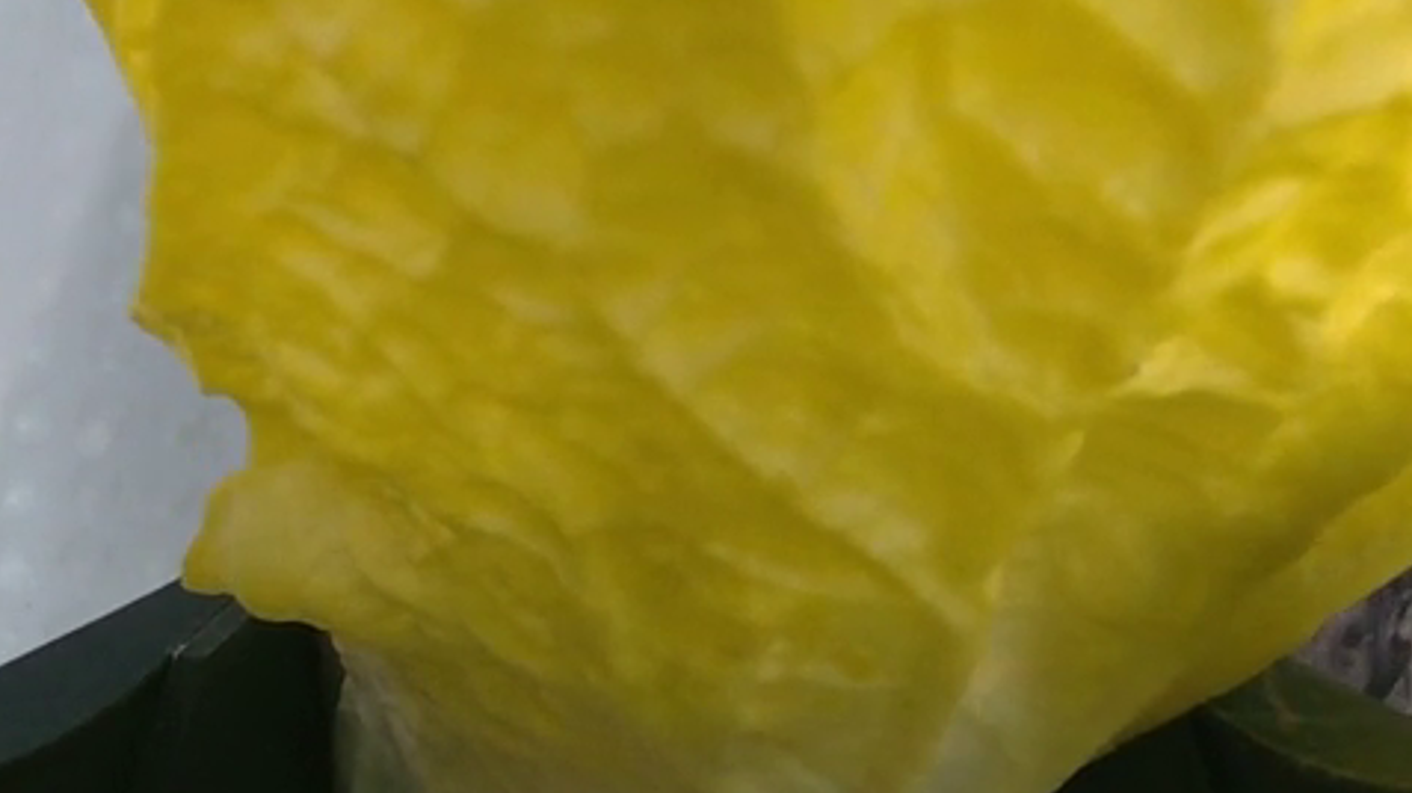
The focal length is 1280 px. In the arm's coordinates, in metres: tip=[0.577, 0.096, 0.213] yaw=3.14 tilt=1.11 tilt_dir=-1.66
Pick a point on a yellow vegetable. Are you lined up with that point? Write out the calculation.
Yellow vegetable: pixel (975, 113)
Going straight down, the gripper lands at: (656, 512)
Gap right in the picture ≈ -0.003 m
Gap up in the picture ≈ 0.006 m
Picture right, in the arm's axes = (cos(yaw), sin(yaw)) = (cos(3.14), sin(3.14)) = (-1.000, 0.002)
Picture up, in the arm's axes = (-sin(yaw), cos(yaw)) = (-0.002, -1.000)
Move = gap right × picture right + gap up × picture up = -0.003 × (-1.000, 0.002) + 0.006 × (-0.002, -1.000) = (0.003, -0.006) m
Goal = tip + move = (0.577, 0.096) + (0.003, -0.006) = (0.580, 0.090) m
Distance to move = √(0.003² + (-0.006)²) = 0.007 m
Lined up (within 0.02 m)? 0.007 < 0.02, so yes
